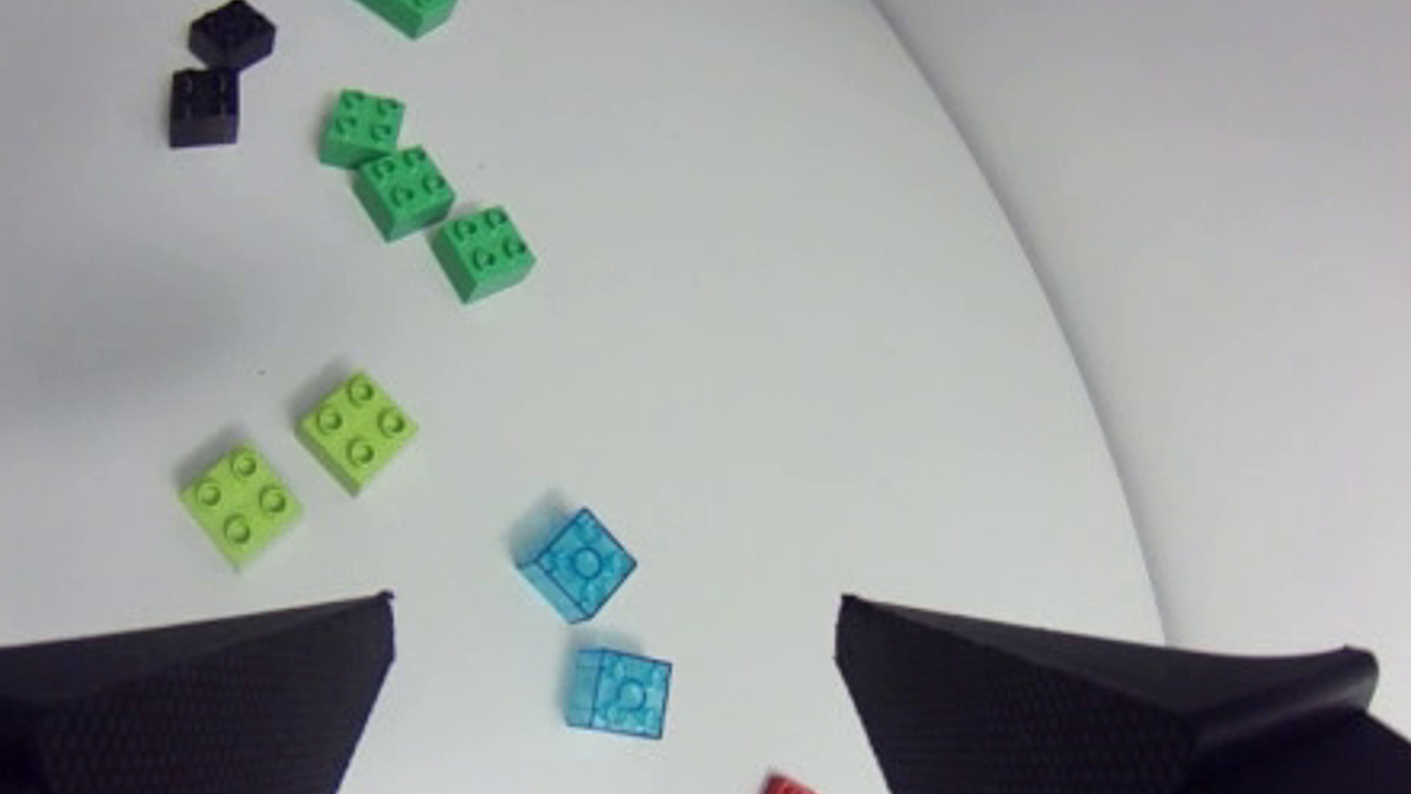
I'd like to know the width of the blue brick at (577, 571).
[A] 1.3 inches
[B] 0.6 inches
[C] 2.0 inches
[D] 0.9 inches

A

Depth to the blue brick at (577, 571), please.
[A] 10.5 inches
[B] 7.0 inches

A

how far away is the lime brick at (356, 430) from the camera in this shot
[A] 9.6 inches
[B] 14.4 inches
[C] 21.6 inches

A

